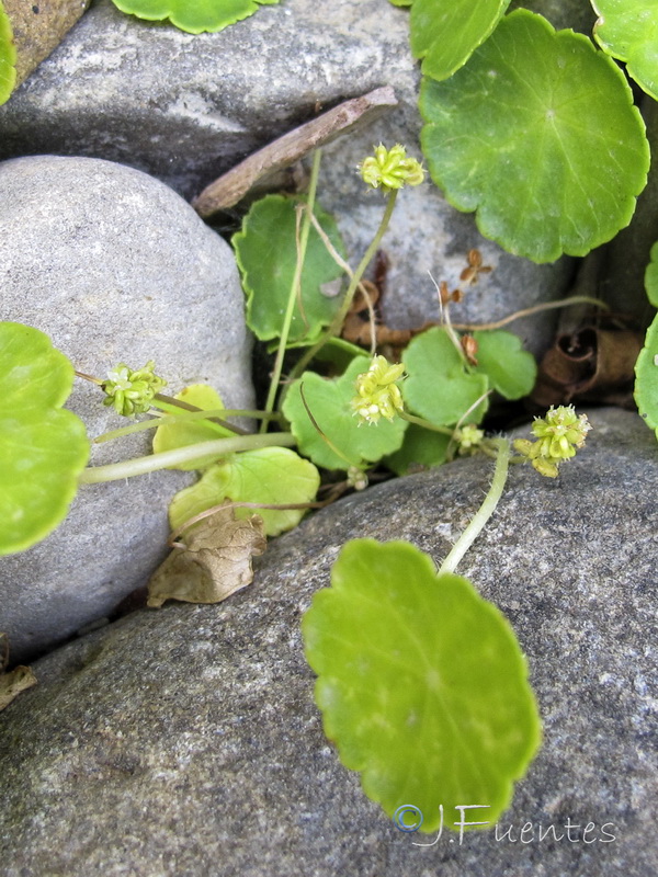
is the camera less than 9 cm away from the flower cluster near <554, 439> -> No
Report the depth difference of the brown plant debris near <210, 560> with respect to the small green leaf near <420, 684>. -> Roughly 2.6 cm
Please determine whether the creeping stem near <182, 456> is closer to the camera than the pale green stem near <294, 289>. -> Yes
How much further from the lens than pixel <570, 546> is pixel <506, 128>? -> Roughly 2.1 cm
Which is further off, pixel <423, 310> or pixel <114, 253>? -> Pixel <423, 310>
